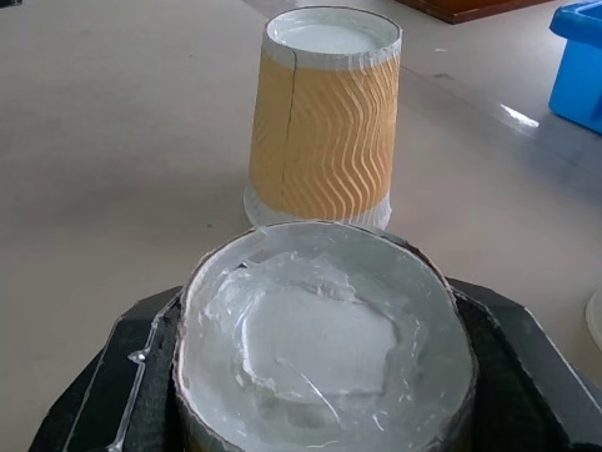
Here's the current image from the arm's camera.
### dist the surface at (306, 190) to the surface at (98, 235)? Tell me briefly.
~9.8 centimetres

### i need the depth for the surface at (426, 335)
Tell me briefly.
It's roughly 8.3 centimetres from the lens.

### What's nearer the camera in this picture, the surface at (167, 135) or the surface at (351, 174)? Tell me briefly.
Should be the surface at (351, 174).

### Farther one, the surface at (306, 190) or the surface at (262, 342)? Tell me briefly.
It's the surface at (306, 190).

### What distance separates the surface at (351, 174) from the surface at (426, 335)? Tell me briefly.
Looks like 12.1 centimetres.

